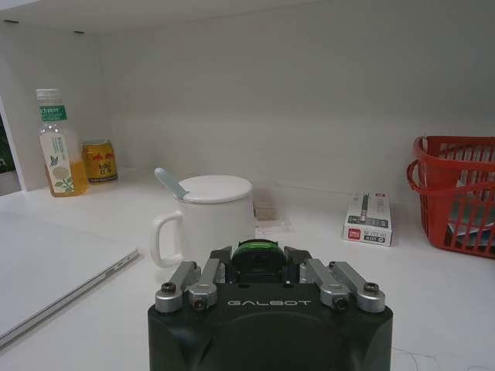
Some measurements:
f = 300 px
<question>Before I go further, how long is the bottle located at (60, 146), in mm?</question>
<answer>202 mm</answer>
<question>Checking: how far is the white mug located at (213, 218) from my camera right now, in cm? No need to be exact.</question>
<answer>29 cm</answer>
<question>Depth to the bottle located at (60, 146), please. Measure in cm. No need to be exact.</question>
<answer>57 cm</answer>
